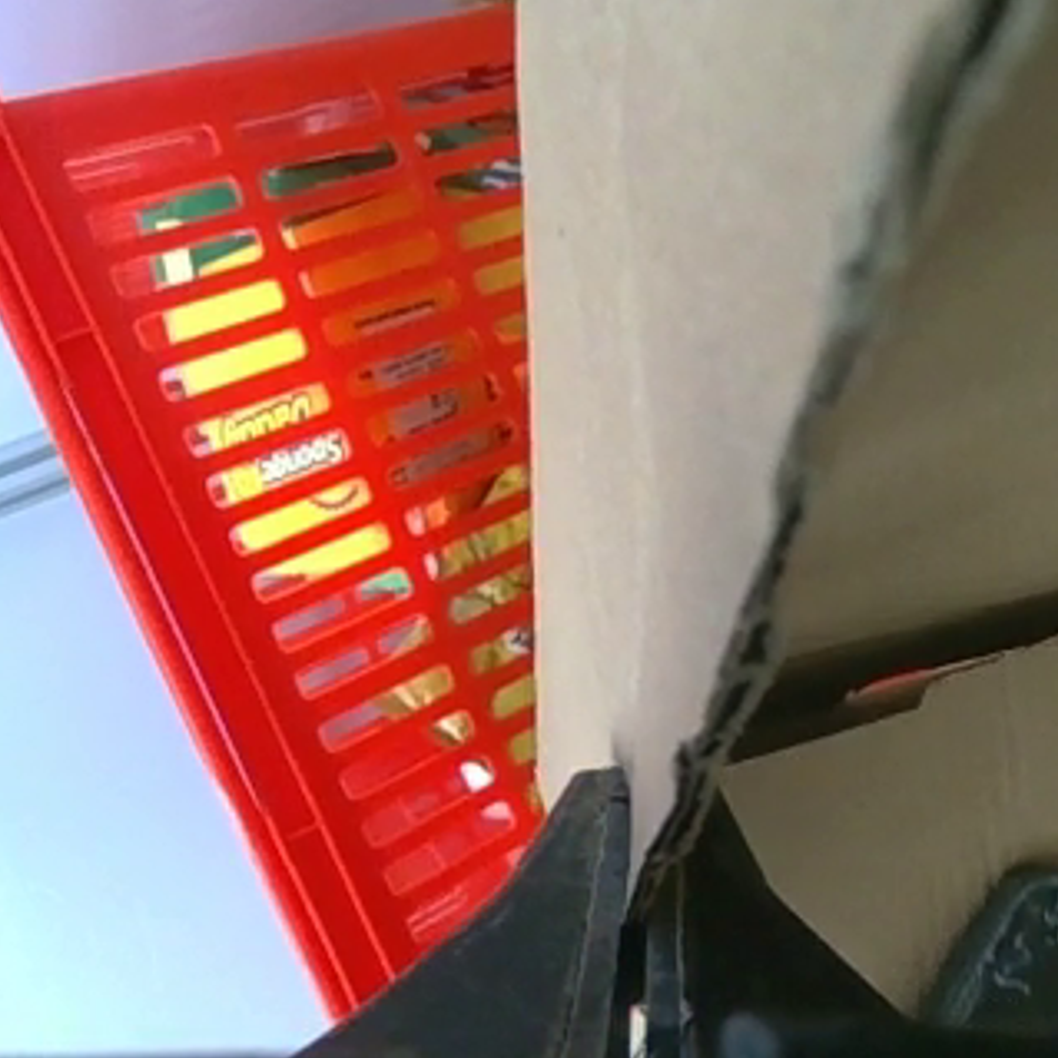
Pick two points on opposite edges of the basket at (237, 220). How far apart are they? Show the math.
True span ≈ 27.3 cm
Edges: (209, 68), (319, 990)
Span in the image = √((319 − 209)² + (990 − 68)²) = 929 px
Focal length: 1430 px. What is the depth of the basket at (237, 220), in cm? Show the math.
Distance = focal length × true span ÷ span in the image = 1430 × 27.3 ÷ 929 = 42.0 cm
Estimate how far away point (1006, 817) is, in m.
0.240
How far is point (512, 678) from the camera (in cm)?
43.9
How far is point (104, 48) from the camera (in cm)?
63.6
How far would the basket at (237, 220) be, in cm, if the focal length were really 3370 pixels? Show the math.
Distance = focal length × true span ÷ span in the image = 3370 × 27.3 ÷ 929 = 99.0 cm
